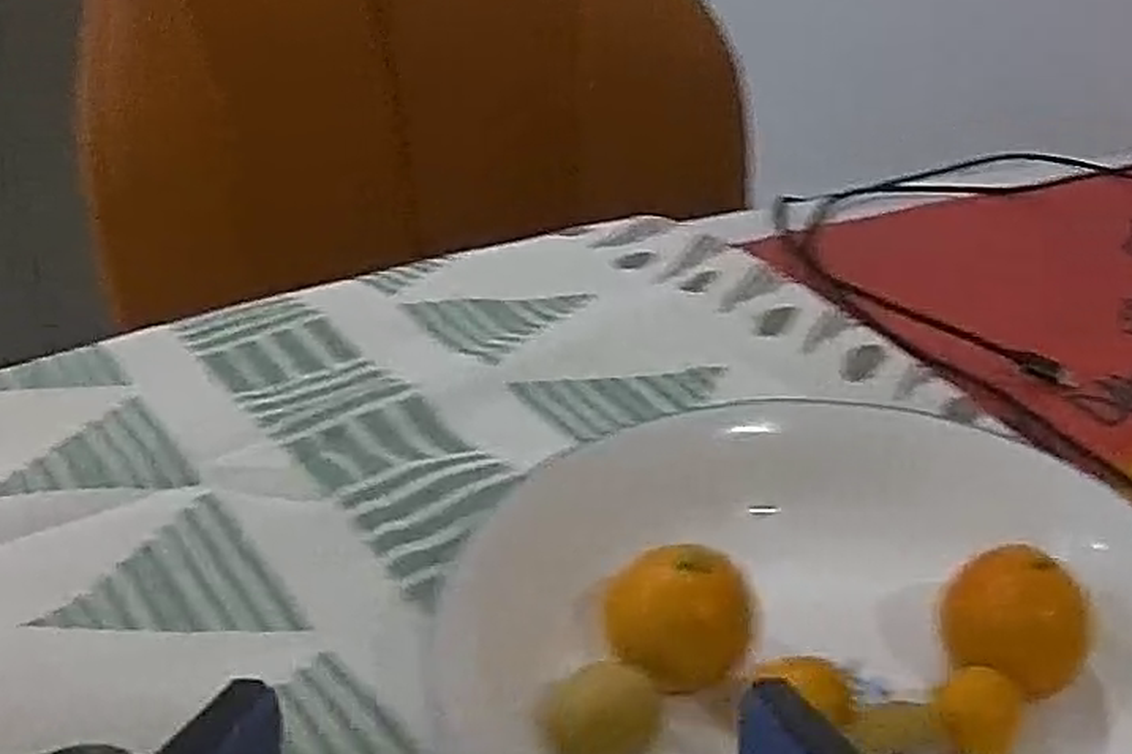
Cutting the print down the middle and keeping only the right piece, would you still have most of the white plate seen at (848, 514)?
Yes
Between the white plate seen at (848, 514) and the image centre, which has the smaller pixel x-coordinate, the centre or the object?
The centre
